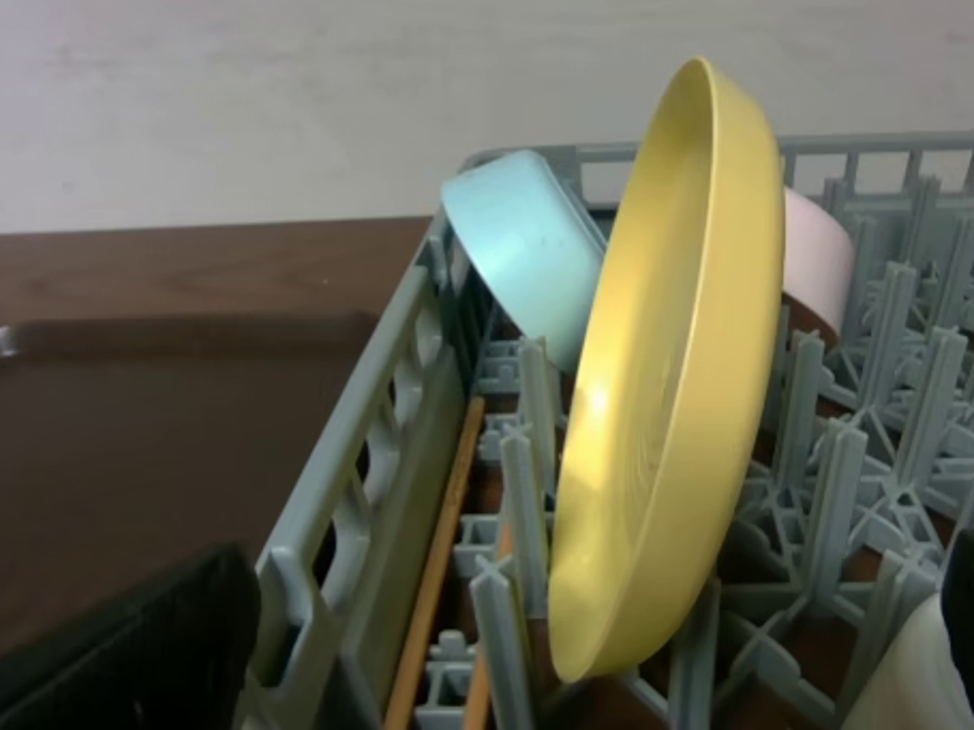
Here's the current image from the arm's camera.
Is the yellow plate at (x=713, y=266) on the gripper's right or left side? Reply in plain English.
The lateral correction needed for the yellow plate is to the right.
Along the line the hand is pointing, how far ahead of the fingertips does the yellow plate lie? Reply in plain English.
Depth-wise, along the approach, the yellow plate lies in front of the fingers by 6.0cm.
Camera frame question: should the TCP go up or down to point at the yellow plate? Reply in plain English.
Per the wrist feed, pointing the jaws at the yellow plate needs a move up.
